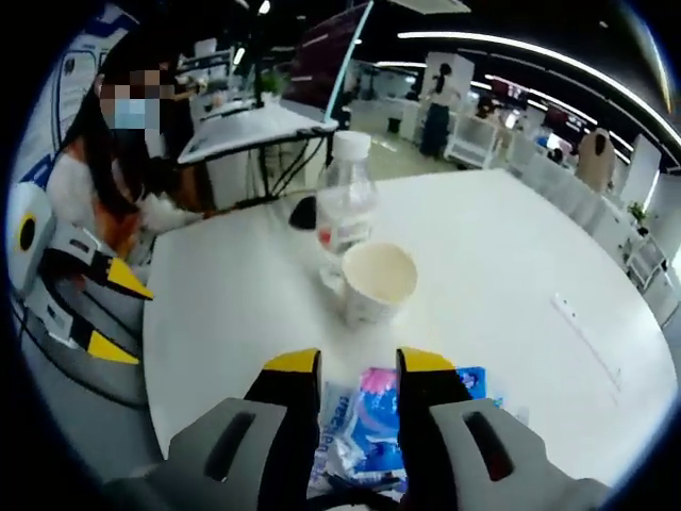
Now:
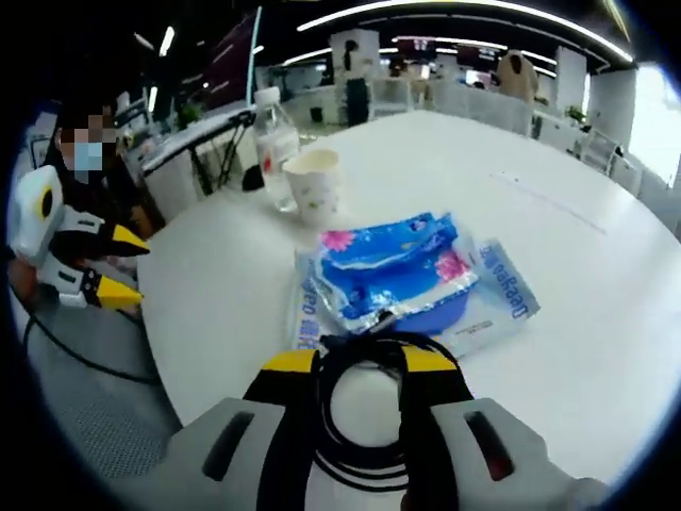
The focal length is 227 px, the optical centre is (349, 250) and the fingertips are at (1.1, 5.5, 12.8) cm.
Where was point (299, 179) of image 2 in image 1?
[357, 296]
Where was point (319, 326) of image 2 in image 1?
[326, 462]
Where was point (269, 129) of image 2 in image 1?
[340, 196]
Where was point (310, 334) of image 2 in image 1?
[316, 468]
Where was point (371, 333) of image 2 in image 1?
[372, 492]
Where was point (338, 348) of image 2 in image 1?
[338, 493]
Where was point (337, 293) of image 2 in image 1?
[357, 451]
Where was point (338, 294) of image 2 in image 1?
[357, 452]
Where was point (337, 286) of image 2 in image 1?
[359, 446]
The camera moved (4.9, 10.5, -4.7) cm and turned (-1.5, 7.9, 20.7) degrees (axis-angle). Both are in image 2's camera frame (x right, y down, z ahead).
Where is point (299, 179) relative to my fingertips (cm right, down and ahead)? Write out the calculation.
Same point in image 1: (357, 296)
Lens distortion: small
With the camera's turn undone = (357, 296) rotated by (1.5, -7.9, -20.7) degrees = (341, 290)
Disparity in y = 290 - 179 = 111 px
Pixels from centre = 290 - 250 = 40 px
Depth = (focal length * move down - pixels from centre * move ahead) / disparity = (227 * 10.5 - 40 * (-4.7)) / 111 = (2383.5 - (-188)) / 111 = 2571.5 / 111 = 23.2 cm
Right of the camera: about -5.4 cm
Down from the camera: about -7.7 cm
From the fingertips = (right, down, depth) - fingertips = (-5.4, -7.7, 23.2) - (1.1, 5.5, 12.8) = (-6.5, -13.2, 10.4) cm
If I closed now, would that point be between the fingertips? no
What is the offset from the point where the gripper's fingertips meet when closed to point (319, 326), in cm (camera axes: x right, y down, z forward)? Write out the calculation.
Same point in image 1: (326, 462)
Lens distortion: too large to triangulate
Depth: about 17.0 cm
Right of the camera: about -2.4 cm
Down from the camera: about 6.0 cm
From the fingertips = (right, down, depth) - fingertips = (-2.4, 6.0, 17.0) - (1.1, 5.5, 12.8) = (-3.5, 0.5, 4.2) cm
If I closed now, would that point be between the fingertips? no
